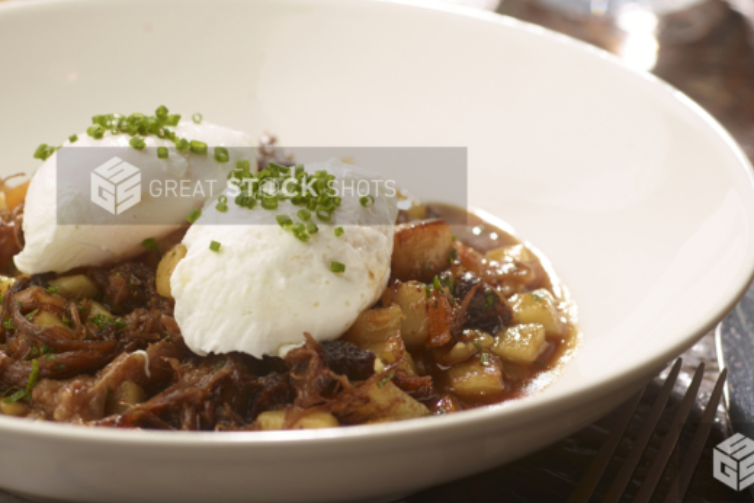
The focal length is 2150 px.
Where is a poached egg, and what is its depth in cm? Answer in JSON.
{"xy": [121, 194], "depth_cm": 49.0}
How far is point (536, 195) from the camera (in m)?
0.542
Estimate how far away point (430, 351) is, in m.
0.491
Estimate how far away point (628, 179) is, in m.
0.526
